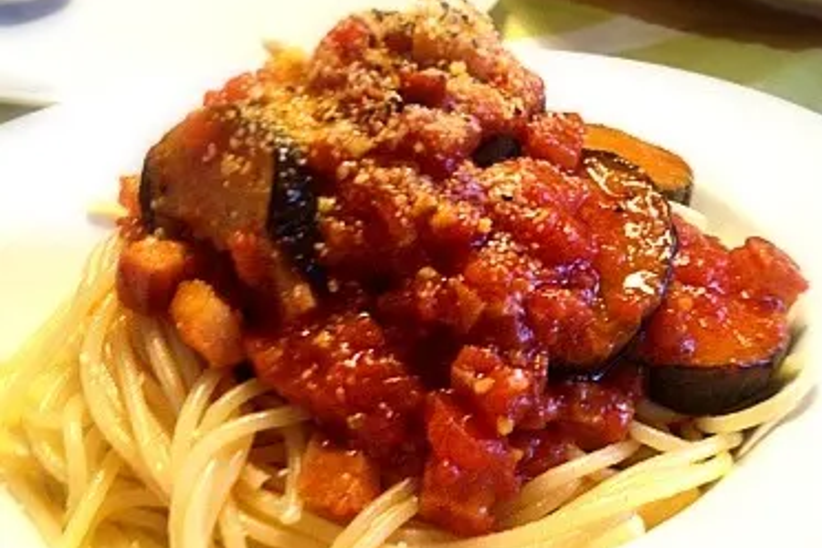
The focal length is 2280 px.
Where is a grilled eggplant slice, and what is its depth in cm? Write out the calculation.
Pixel: (624, 261)
Endpoints: (602, 372), (635, 169)
Size in pixels = √((635 − 602)² + (372 − 169)²) = 206 px
Actual size ≈ 4.4 cm
Distance = focal length × actual size ÷ size in pixels = 2280 × 4.4 ÷ 206 = 48.7 cm
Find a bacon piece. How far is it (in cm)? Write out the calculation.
Pixel: (208, 323)
Endpoints: (180, 283), (235, 365)
Size in pixels = √((235 − 180)² + (365 − 283)²) = 99 px
Actual size ≈ 2.1 cm
Distance = focal length × actual size ÷ size in pixels = 2280 × 2.1 ÷ 99 = 48.4 cm
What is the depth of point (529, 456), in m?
0.487
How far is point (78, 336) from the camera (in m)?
0.524
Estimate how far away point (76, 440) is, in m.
0.503
